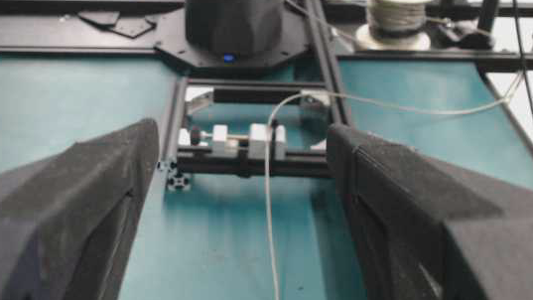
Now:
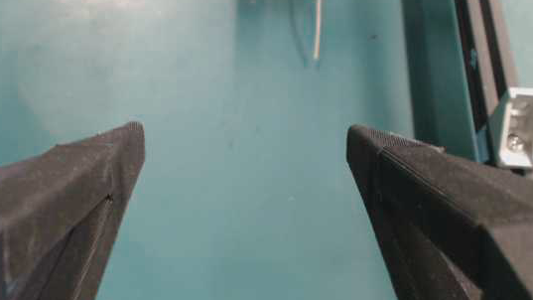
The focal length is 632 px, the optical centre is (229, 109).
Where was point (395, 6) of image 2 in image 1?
[316, 262]
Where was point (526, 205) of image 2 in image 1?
on the gripper
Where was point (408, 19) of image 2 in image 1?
[326, 272]
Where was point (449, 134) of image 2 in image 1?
out of view
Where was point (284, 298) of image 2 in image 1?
out of view
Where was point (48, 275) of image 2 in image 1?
on the gripper
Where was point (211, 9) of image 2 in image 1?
[171, 271]
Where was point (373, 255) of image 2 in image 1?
out of view
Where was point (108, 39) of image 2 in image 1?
hidden
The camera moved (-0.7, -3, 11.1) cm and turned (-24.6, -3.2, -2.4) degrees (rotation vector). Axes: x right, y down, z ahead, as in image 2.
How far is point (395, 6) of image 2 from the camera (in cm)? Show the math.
Match in image 1: (316, 262)
Lens distortion: small
With the camera's turn undone = (316, 262) rotated by (24.6, 3.2, 2.4) degrees = (351, -9)
Shift in x = 351 - 395 = -44 px
Pixels from centre = 351 - 229 = 122 px
Depth = (focal length · move right - pixels from centre · move ahead) / shift = (632 · (-0.7) - 122 · 11.1) / (-44) = (-442.4 - 1354.2) / (-44) = -1796.6 / (-44) = 40.8 cm
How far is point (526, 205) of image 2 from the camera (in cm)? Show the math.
Match in image 1: it moves with the camera, so can't triangulate
Depth by eye ≈ 9.9 cm
